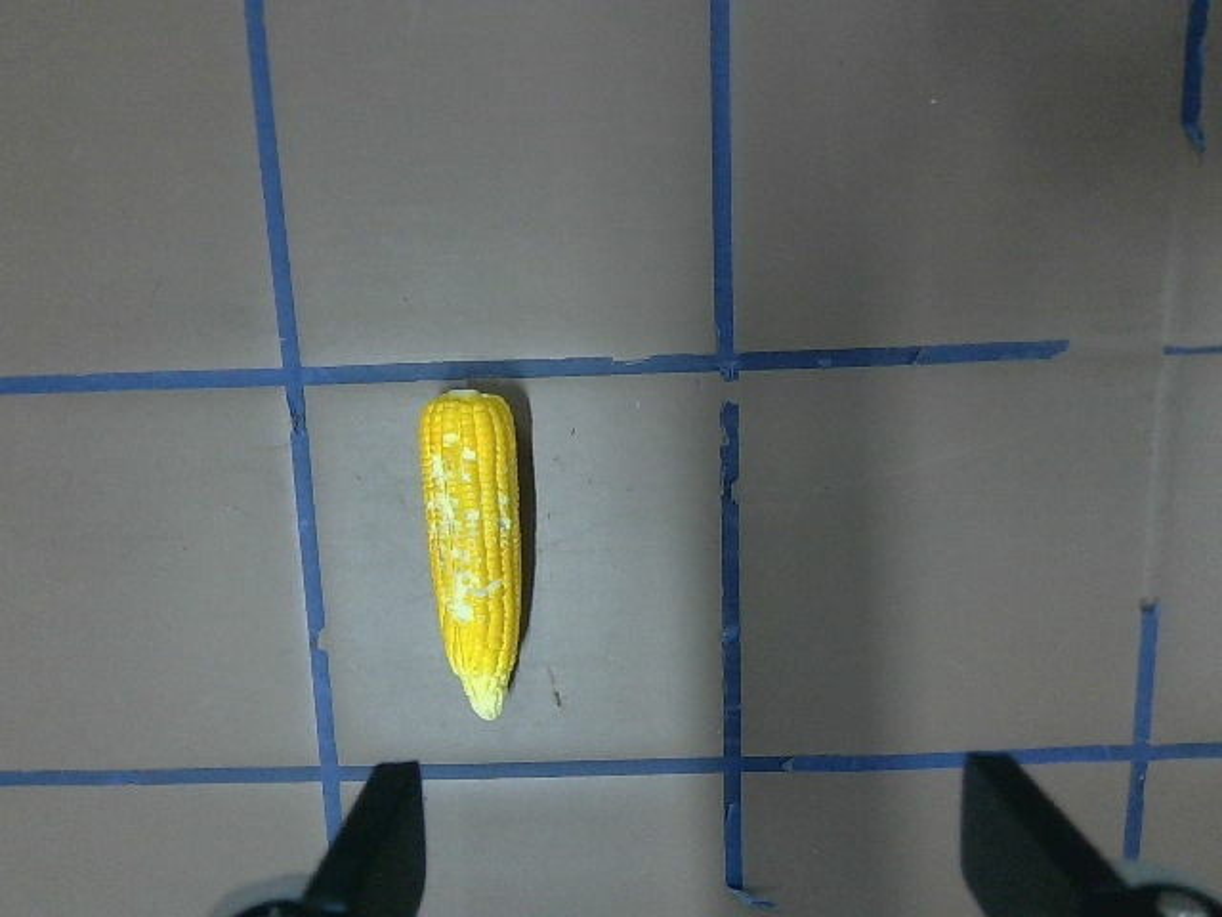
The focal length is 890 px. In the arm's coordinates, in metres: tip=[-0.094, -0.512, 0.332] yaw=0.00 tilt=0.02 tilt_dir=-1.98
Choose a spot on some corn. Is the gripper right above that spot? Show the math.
Corn: pixel (468, 449)
Where the gripper would land: (647, 488)
Gap right in the picture ≈ -0.089 m
Gap up in the picture ≈ 0.029 m
Picture right, in the arm's axes = (cos(yaw), sin(yaw)) = (cos(0.00), sin(0.00)) = (1.000, 0.000)
Picture up, in the arm's axes = (-sin(yaw), cos(yaw)) = (0.000, 1.000)
Move = gap right × picture right + gap up × picture up = -0.089 × (1.000, 0.000) + 0.029 × (0.000, 1.000) = (-0.089, 0.029) m
Target = tip + move = (-0.094, -0.512) + (-0.089, 0.029) = (-0.183, -0.483) m
Distance to move = √((-0.089)² + 0.029²) = 0.094 m
Lined up (within 0.02 m)? 0.094 ≥ 0.02, so no
